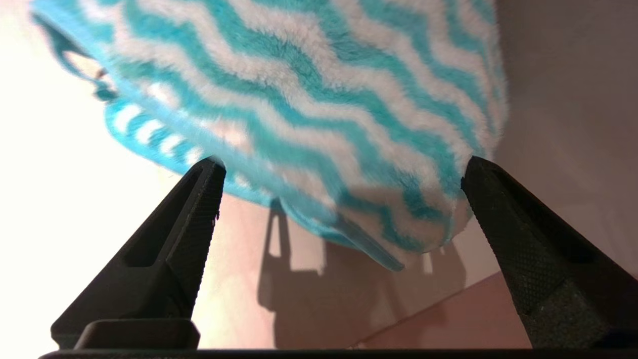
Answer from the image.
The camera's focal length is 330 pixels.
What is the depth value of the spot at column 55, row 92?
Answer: The camera is 228 millimeters from the spot at column 55, row 92.
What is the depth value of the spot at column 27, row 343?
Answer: The camera is 191 millimeters from the spot at column 27, row 343.
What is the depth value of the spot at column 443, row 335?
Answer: The camera is 235 millimeters from the spot at column 443, row 335.
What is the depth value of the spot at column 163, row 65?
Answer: The camera is 139 millimeters from the spot at column 163, row 65.
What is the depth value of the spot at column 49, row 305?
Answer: The camera is 197 millimeters from the spot at column 49, row 305.
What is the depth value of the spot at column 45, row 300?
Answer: The camera is 197 millimeters from the spot at column 45, row 300.
